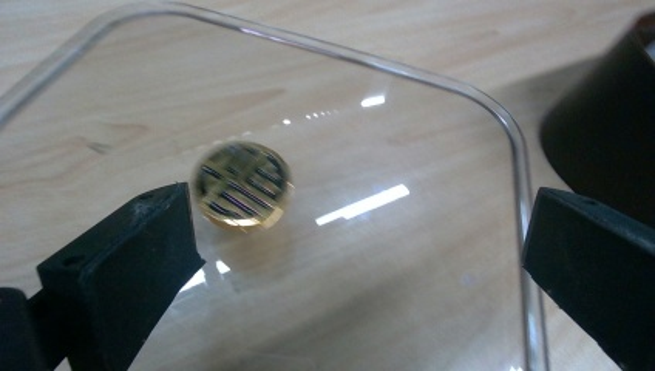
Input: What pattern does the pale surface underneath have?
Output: wood grain
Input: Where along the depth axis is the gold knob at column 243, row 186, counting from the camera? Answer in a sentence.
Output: The distance between the camera and the gold knob at column 243, row 186 comes out to 11.1 centimeters.
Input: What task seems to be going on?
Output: reaching for a clear lid
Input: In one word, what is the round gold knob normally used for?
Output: gripping
